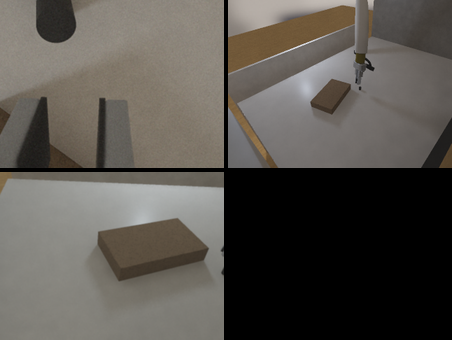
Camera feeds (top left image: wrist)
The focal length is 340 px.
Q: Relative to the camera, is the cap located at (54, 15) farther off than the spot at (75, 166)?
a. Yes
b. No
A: b
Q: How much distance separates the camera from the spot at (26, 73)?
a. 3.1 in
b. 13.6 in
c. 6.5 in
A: c
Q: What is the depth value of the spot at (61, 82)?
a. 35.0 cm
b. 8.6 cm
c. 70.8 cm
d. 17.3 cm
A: d
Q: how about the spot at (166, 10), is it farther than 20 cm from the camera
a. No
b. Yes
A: a
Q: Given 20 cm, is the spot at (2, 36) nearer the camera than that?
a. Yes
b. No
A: a
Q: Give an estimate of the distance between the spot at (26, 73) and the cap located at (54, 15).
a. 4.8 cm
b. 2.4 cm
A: a
